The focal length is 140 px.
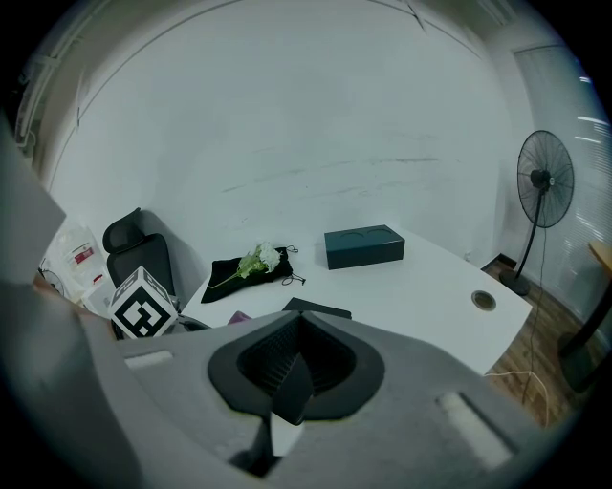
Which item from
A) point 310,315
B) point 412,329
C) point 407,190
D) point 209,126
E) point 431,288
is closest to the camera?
point 310,315

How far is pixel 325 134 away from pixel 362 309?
1.884ft

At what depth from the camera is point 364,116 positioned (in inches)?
16.98

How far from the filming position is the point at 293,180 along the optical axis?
511mm

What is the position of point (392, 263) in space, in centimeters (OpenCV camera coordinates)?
(26.9, 6.2, 40.0)

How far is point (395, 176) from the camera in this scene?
0.527 m

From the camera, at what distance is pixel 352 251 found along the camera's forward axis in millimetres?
409

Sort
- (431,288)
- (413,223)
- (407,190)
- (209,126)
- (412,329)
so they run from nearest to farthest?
(412,329) → (431,288) → (209,126) → (407,190) → (413,223)

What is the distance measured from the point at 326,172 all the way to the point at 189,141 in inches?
22.09

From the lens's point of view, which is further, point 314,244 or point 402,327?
point 314,244

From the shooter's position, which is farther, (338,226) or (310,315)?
(338,226)

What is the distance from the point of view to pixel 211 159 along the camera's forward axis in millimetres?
451

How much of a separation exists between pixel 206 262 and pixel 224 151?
1.604 feet

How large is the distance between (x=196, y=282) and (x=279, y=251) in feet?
1.652

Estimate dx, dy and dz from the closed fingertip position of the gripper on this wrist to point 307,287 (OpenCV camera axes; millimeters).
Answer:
(15, 71, 280)

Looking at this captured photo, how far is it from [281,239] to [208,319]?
1.265ft

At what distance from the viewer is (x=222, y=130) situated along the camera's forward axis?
16.27 inches

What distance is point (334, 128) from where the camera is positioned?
0.448 meters

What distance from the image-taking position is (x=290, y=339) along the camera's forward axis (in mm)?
89

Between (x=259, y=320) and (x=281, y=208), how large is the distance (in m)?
0.497

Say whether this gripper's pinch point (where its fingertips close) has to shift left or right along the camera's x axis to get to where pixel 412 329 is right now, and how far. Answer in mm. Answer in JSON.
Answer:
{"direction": "right", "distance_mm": 206}

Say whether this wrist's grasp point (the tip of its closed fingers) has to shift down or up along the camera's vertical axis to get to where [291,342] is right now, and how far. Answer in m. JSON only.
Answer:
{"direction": "down", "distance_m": 0.018}

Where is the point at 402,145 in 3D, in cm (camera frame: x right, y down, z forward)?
(41.7, -41.7, 47.9)

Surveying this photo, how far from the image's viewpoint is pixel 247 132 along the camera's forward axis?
429mm

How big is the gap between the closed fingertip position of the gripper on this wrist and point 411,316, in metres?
0.270

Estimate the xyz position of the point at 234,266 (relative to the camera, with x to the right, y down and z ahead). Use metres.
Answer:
(-0.276, 0.095, 0.533)
